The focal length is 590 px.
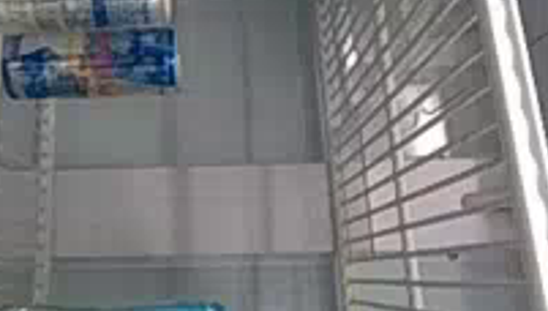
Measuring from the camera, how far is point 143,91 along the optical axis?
437 mm

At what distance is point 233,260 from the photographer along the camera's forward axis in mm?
566

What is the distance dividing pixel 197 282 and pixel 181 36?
0.817ft

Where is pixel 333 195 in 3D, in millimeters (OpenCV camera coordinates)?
(53, 35, 572)

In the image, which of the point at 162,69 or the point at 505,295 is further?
the point at 505,295

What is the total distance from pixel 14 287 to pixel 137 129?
189 millimetres

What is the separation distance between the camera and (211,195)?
570 mm

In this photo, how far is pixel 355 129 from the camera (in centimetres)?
50.9

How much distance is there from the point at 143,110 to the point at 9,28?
0.299 meters

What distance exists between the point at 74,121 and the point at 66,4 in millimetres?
313

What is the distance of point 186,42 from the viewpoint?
2.008ft

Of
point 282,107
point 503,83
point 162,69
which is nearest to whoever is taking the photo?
point 503,83

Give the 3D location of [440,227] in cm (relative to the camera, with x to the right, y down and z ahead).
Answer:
(14.7, 6.4, 57.7)

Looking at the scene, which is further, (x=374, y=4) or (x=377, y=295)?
(x=377, y=295)

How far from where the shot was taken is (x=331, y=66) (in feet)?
1.952

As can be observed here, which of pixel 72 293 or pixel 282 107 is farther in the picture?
pixel 282 107

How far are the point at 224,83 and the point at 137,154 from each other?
0.380ft

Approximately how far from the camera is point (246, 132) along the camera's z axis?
60.3 cm

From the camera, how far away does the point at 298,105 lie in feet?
2.017

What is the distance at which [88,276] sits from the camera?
549mm

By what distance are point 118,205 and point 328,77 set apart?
241 millimetres

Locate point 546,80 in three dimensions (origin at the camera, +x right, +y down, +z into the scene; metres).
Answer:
(0.249, -0.072, 0.590)

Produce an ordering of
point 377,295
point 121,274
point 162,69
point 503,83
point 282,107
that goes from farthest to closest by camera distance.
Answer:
point 282,107
point 121,274
point 377,295
point 162,69
point 503,83
